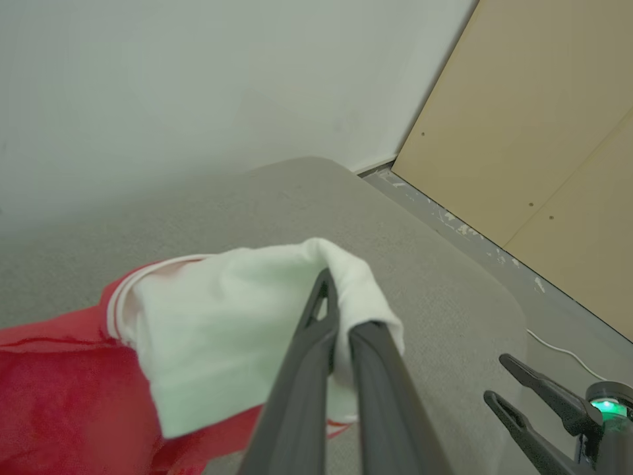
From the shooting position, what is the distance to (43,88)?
14.69 inches

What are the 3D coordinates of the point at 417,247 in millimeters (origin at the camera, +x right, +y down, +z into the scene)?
(156, 15, 497)

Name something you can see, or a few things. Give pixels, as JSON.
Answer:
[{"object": "tan panel", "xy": [603, 165]}]

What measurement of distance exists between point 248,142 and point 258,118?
0.186 ft

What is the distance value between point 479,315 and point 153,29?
58.2 centimetres

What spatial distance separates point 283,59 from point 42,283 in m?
0.54

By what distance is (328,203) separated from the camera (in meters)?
0.50

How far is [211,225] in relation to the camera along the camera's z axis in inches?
15.49

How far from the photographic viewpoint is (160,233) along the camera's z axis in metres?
0.36

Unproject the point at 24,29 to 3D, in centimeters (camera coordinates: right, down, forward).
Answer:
(-30.7, -21.8, 32.6)

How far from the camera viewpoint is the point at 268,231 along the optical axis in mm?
410

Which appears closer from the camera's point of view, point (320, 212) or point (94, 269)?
point (94, 269)

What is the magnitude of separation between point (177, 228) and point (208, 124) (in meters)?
0.29

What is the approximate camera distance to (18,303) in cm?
26.4

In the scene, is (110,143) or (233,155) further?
(233,155)

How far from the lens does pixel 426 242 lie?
1.689 ft

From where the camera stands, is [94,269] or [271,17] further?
[271,17]

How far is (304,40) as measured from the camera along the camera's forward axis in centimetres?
63.1
